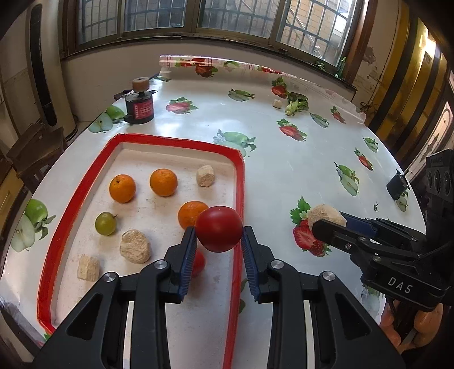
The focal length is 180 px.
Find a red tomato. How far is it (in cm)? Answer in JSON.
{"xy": [218, 232], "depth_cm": 10.7}
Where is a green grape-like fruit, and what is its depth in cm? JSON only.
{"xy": [105, 223], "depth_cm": 16.1}
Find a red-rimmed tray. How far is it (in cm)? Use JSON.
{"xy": [93, 169], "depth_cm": 19.9}
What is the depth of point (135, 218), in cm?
19.2
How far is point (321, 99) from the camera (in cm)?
52.9
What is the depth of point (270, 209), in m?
0.232
